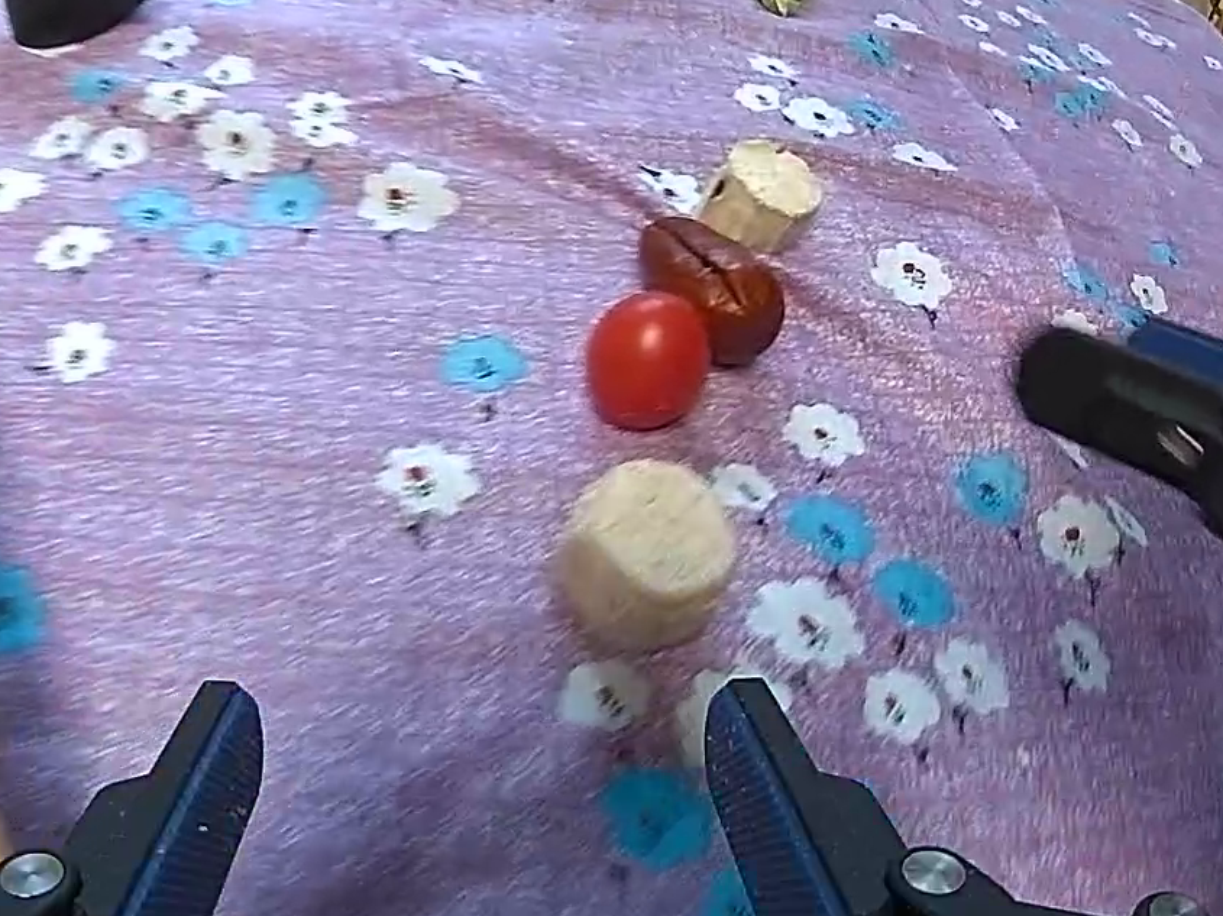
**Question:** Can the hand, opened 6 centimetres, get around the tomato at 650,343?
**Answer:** yes

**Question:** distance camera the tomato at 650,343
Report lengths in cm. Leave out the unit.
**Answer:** 19.8

